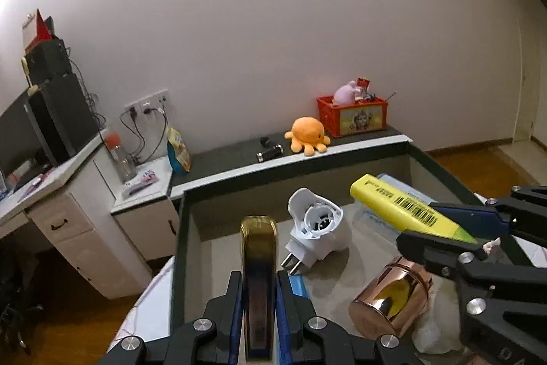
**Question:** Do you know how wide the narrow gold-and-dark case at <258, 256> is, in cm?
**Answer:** 1.4

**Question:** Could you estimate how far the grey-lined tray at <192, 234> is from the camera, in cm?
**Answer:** 23.2

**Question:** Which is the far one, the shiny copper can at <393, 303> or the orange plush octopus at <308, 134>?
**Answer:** orange plush octopus

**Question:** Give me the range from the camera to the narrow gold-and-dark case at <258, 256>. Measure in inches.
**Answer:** 4.0

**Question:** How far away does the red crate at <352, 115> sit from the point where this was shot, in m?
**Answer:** 0.995

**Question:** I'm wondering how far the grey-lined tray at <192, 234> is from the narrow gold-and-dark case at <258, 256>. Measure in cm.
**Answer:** 14.6

